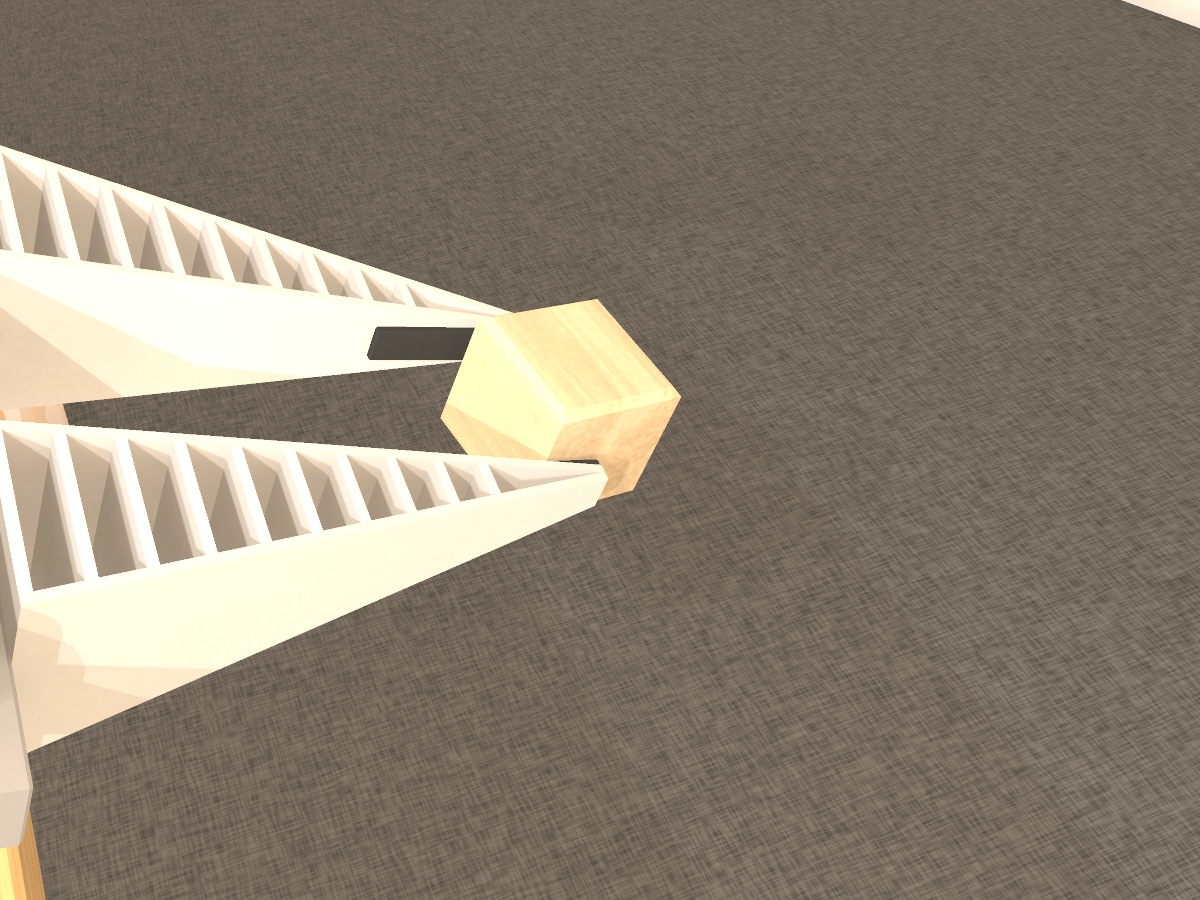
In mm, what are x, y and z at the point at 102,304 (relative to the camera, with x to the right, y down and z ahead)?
(-71, -21, 217)

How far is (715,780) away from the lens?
1.084 m

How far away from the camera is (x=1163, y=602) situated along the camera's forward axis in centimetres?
120.8

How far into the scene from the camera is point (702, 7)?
2.049 m

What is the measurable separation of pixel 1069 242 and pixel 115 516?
1.532 metres

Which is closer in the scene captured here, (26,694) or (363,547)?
(26,694)

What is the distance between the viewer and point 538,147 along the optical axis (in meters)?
1.771

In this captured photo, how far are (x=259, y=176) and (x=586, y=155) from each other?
37.3cm

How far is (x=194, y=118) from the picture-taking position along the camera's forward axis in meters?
1.836

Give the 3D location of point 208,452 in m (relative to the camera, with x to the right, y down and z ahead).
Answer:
(-0.051, 0.000, 0.198)

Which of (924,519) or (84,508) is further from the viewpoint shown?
(924,519)

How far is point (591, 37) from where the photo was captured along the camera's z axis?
1.986 m

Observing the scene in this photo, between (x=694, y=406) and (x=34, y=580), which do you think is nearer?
(x=34, y=580)

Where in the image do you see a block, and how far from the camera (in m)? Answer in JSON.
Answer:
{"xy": [560, 392], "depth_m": 0.229}

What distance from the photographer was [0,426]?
18.2cm

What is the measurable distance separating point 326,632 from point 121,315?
1.002 meters

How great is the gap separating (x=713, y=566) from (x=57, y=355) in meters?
1.046

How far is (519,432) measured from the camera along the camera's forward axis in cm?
23.5
